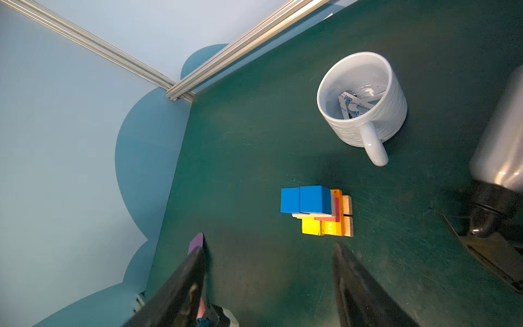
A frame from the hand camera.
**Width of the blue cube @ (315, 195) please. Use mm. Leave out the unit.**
38

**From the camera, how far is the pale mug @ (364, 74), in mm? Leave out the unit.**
260

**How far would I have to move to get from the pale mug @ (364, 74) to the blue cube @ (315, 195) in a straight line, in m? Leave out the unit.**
0.18

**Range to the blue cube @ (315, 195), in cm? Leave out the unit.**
22

